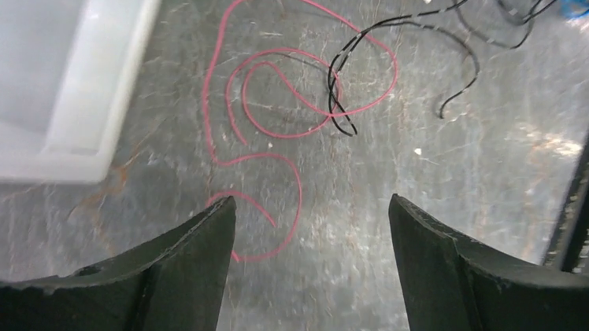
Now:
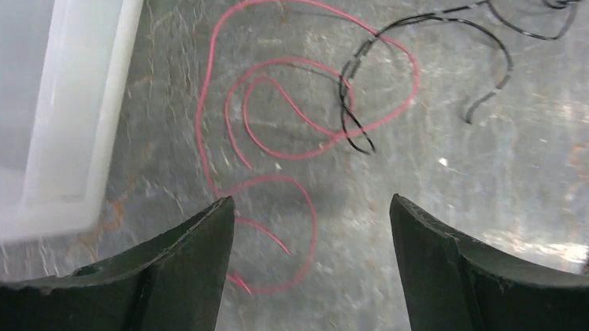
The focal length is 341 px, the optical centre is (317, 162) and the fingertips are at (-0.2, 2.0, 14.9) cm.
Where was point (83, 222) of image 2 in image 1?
[91, 177]
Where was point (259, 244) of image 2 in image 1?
[248, 216]
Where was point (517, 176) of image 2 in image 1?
[484, 169]
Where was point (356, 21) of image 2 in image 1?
[346, 22]
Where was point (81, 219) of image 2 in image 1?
[89, 175]
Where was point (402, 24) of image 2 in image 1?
[385, 25]
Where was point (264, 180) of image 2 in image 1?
[257, 156]
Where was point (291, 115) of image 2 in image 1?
[285, 100]
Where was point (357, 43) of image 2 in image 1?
[346, 41]
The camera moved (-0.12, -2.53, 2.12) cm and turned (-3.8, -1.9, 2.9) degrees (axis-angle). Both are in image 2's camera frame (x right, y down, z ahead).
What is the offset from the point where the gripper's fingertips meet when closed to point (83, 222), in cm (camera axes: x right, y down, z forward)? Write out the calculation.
In image 1: (91, 177)
Lens distortion: small
Corrected for the turn = (91, 177) rotated by (3.8, 1.9, -2.9) degrees = (108, 165)
Parallax in y = 165 − 222 = -57 px
Pixels from centre = 165 − 162 = 3 px
Depth = (focal length × move down − pixels from centre × move ahead) ÷ parallax = (341 × (-2.53) − 3 × 2.12) ÷ (-57) = (-862.73 − 6.36) ÷ (-57) = -869.09 ÷ (-57) = 15.2 cm
Right of the camera ≈ -10.6 cm
Down from the camera ≈ 2.7 cm
From the fingertips = (right, down, depth) − fingertips = (-10.6, 2.7, 15.2) − (-0.2, 2.0, 14.9) = (-10.4, 0.7, 0.3) cm
Would the fingertips close on that exact spot? no
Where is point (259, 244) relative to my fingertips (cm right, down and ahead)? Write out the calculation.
In image 1: (248, 216)
Lens distortion: small
Corrected for the turn = (248, 216) rotated by (3.8, 1.9, -2.9) degrees = (262, 196)
Parallax in y = 196 − 244 = -48 px
Pixels from centre = 196 − 162 = 34 px
Depth = (focal length × move down − pixels from centre × move ahead) ÷ parallax = (341 × (-2.53) − 34 × 2.12) ÷ (-48) = (-862.73 − 72.08) ÷ (-48) = -934.81 ÷ (-48) = 19.5 cm
Right of the camera = (x − centre x) × depth ÷ focal length = (259 − 317) × 19.5 ÷ 341 = -3.3 cm
Down from the camera = (y − centre y) × depth ÷ focal length = (244 − 162) × 19.5 ÷ 341 = 4.7 cm
From the fingertips = (right, down, depth) − fingertips = (-3.3, 4.7, 19.5) − (-0.2, 2.0, 14.9) = (-3.1, 2.7, 4.6) cm
Would the fingertips close on that exact spot? no
